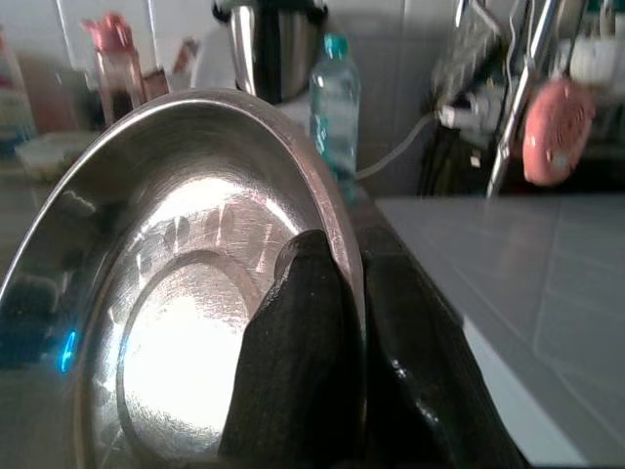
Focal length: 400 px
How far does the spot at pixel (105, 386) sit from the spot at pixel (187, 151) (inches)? I'd say 4.0 inches.
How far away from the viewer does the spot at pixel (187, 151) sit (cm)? 14.5 centimetres, roughly.
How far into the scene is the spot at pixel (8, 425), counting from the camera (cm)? Approximately 14.5 centimetres.
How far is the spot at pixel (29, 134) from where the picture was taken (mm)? It's roughly 710 millimetres from the lens.
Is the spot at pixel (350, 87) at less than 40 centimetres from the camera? No.
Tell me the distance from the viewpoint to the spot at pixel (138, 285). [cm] About 16.8 centimetres from the camera.
